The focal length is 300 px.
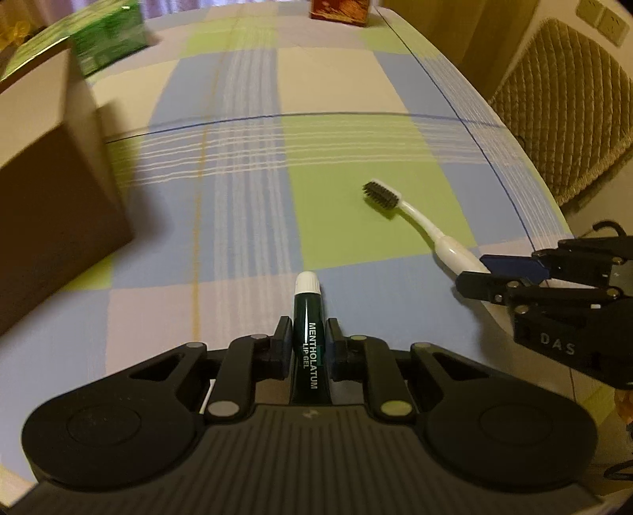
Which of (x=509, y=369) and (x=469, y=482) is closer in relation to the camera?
(x=469, y=482)

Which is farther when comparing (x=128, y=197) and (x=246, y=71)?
(x=246, y=71)

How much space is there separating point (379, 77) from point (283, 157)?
20.3 centimetres

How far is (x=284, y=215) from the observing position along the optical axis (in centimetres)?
21.8

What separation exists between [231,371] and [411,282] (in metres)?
0.157

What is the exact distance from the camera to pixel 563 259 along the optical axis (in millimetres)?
137

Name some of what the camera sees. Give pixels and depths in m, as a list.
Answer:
- dark green lip gel tube (307, 329): 0.141 m

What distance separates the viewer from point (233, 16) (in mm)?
418

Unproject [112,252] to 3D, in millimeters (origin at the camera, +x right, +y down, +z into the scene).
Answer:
(-152, 0, 191)

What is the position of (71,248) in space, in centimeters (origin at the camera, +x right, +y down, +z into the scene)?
(-16.8, -0.3, 15.7)

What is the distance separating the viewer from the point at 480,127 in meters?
0.306

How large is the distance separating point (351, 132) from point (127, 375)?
0.270m

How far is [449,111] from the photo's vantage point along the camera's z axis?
31.2cm

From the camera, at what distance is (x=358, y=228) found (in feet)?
0.716

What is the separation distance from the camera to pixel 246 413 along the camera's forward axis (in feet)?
0.195

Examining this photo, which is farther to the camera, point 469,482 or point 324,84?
point 324,84

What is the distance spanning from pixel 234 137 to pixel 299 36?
26.9 cm

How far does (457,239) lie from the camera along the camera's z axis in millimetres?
222
